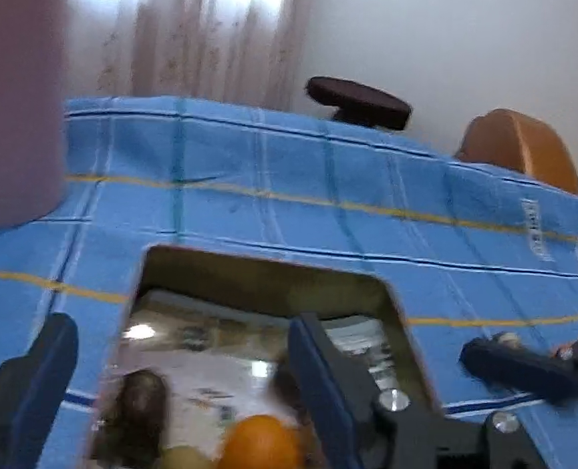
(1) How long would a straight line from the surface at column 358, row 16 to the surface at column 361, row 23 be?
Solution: About 0.05 m.
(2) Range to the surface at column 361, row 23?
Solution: It's 2.32 m away.
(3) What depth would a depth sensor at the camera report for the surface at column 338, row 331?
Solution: It's roughly 0.26 m from the lens.
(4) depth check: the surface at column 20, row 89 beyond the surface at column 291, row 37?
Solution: no
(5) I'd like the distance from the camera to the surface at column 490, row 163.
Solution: 1.63 m.
